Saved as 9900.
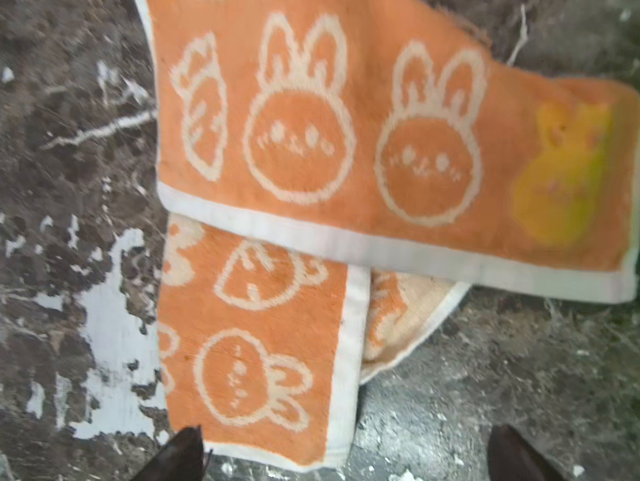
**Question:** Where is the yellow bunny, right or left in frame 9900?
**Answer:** Right.

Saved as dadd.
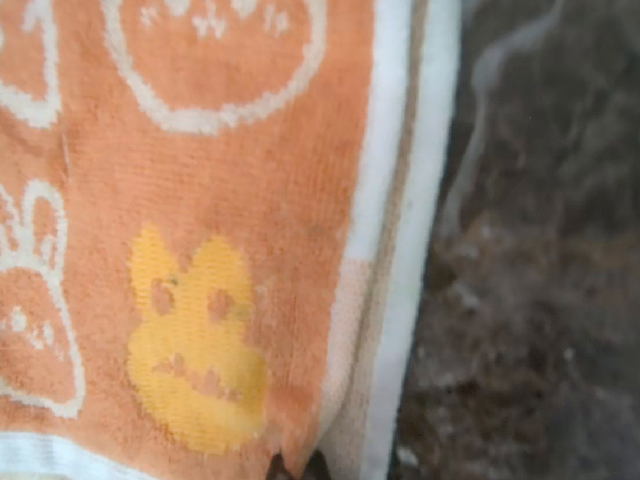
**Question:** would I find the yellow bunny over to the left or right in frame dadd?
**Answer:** Left.

